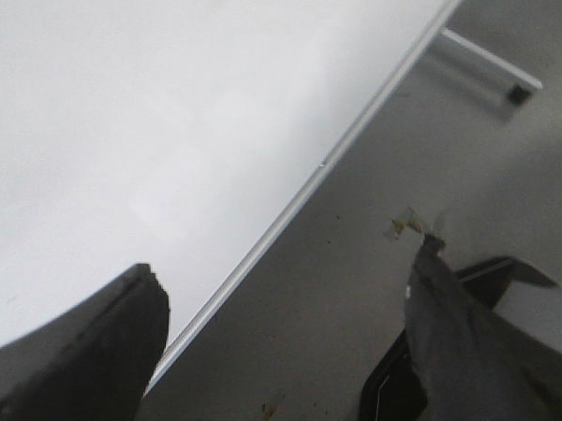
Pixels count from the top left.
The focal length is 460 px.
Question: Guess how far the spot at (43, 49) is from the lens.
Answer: 29.1 centimetres

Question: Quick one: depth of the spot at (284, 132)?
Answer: 43.4 centimetres

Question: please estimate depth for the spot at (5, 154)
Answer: 30.1 centimetres

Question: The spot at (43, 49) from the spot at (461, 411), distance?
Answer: 30.7 centimetres

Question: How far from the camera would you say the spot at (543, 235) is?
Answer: 105.4 centimetres

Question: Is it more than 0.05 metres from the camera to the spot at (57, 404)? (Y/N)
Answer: Y

